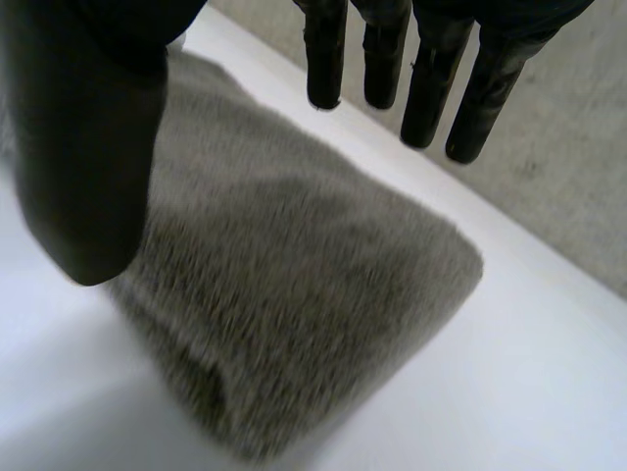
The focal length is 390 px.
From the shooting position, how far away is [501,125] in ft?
1.850

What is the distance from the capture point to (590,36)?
489 millimetres

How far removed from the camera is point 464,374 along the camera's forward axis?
1.082ft

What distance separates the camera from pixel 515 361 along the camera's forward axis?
36.1 centimetres

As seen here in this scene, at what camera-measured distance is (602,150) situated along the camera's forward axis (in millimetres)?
503

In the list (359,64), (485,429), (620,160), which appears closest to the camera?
(485,429)

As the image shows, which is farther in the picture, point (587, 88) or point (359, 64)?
point (359, 64)

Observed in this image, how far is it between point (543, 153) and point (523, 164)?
28 millimetres

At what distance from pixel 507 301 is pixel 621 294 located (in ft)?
0.738

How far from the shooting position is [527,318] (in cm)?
41.6

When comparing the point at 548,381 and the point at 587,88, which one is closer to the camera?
the point at 548,381

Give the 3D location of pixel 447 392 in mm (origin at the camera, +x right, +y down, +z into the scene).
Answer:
(111, 129, 311)

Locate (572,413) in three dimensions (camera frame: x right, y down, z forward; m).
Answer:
(0.230, 0.159, 0.335)

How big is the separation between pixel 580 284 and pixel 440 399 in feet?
1.104

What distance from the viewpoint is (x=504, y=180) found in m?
0.577

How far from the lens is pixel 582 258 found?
53.8cm

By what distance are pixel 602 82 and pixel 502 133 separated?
12.7 cm
